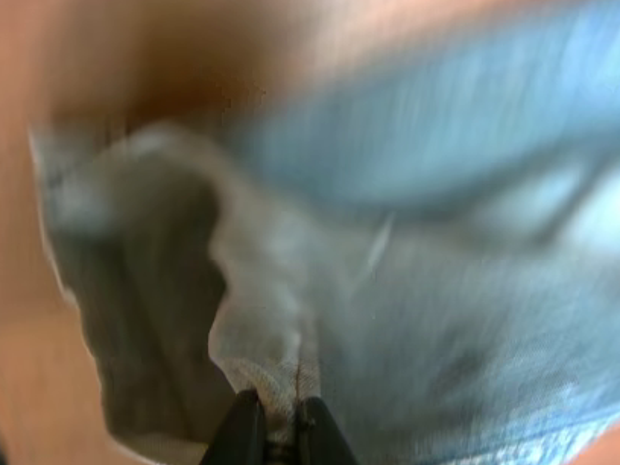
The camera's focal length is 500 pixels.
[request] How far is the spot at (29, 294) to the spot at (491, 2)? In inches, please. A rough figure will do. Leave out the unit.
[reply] 9
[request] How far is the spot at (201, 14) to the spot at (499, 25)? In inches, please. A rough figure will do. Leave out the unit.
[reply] 4
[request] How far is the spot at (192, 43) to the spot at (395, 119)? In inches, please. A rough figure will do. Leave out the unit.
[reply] 3
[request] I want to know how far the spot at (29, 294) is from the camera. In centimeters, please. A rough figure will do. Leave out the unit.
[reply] 23
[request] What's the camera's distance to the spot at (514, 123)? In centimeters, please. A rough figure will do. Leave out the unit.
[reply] 21
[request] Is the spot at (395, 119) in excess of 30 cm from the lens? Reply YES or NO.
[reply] NO.
